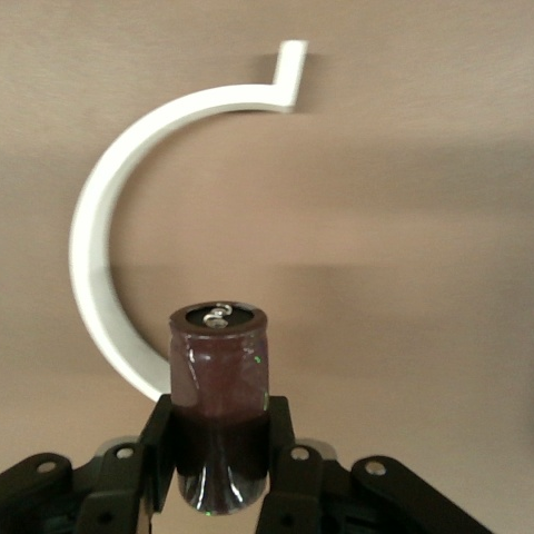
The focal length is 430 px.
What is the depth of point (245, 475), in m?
0.132
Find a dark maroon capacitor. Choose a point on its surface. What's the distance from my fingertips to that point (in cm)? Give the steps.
Where the fingertips would meet: at (222, 434), depth ≈ 16.4 cm
Dark maroon capacitor: at (218, 367), depth ≈ 12.1 cm
Ahead = object depth - fingertip depth = 12.1 - 16.4 = -4.3 cm
Right of the fingertips ≈ 0.2 cm
Down from the fingertips ≈ -3.5 cm
Straight-line distance = √(ahead² + right² + down²) = √((-4.3)² + 0.2² + (-3.5)²) = 5.5 cm
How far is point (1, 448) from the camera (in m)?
0.269
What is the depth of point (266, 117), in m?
0.197
